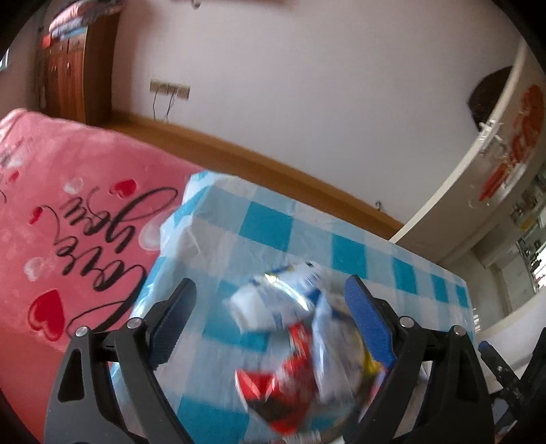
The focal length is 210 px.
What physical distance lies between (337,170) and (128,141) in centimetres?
117.3

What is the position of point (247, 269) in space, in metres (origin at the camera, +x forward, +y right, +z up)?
(0.198, -0.022, -0.045)

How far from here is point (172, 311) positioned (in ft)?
0.257

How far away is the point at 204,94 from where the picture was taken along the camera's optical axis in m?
1.075

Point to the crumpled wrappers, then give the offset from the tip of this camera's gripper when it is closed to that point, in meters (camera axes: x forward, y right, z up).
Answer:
(289, 390), offset (-0.017, 0.014, -0.084)

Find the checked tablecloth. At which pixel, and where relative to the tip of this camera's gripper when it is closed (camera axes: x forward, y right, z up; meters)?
[273,222], offset (0.117, 0.003, 0.036)

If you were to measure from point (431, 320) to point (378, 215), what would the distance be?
1342mm

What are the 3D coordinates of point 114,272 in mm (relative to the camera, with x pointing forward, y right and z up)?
(234, -224, -71)

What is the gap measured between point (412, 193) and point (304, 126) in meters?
0.876

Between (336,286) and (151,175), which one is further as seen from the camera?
(151,175)

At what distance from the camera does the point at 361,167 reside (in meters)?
1.206

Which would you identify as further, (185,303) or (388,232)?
(388,232)

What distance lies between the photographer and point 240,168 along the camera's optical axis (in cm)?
129.2

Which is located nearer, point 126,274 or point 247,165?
point 126,274

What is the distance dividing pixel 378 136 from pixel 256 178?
797 millimetres

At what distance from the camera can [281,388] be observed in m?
0.115

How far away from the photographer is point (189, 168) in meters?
0.419

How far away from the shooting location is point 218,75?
3.207 feet

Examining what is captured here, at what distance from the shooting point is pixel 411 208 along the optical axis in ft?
4.280
